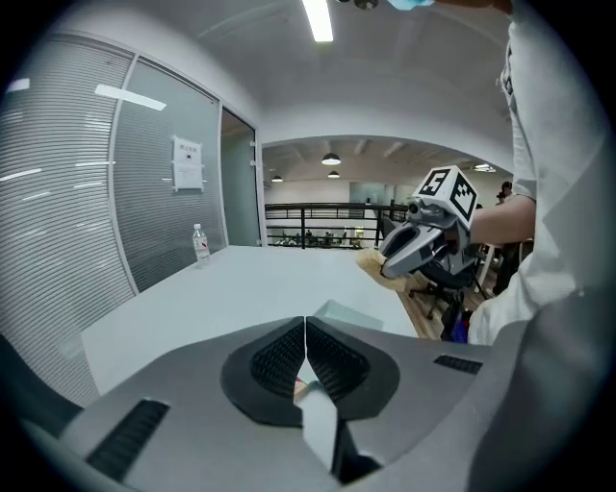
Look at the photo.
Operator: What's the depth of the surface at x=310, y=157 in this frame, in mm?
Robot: Around 3399 millimetres.
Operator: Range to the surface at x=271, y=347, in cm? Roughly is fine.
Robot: Around 7 centimetres.
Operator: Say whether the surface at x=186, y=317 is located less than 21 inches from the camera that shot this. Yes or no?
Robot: Yes.
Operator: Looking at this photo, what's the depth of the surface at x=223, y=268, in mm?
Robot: Around 590 millimetres.
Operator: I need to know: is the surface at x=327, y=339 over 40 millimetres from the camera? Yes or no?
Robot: Yes.
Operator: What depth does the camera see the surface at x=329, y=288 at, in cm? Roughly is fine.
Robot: Around 45 centimetres.
